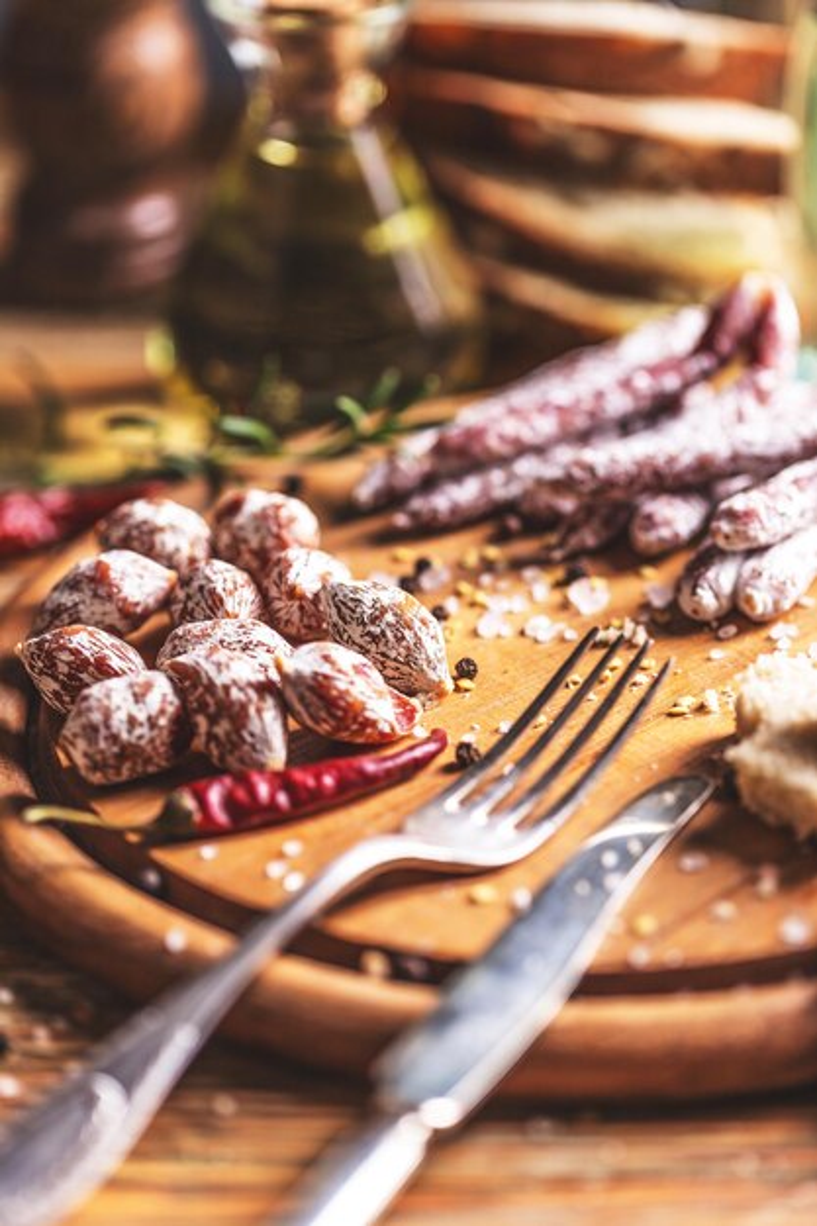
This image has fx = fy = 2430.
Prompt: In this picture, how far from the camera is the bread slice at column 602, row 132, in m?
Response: 0.768

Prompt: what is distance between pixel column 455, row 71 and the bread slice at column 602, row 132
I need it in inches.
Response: 2.5

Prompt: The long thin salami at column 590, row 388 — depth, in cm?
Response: 65.2

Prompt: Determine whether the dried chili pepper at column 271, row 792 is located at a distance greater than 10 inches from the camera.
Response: yes

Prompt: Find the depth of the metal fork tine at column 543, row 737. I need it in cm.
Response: 53.3

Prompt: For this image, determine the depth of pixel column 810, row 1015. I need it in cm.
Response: 47.2

